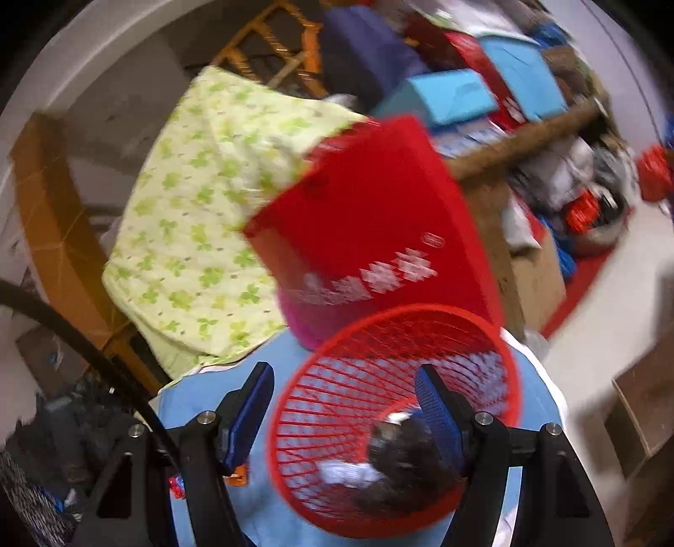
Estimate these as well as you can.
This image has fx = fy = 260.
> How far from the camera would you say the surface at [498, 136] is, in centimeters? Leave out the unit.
43.0
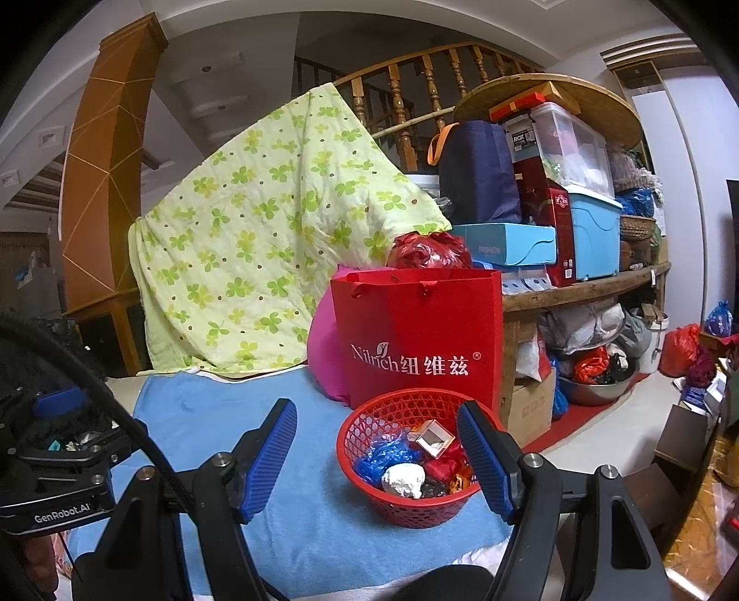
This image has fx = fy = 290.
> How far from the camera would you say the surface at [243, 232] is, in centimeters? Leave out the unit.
115.9
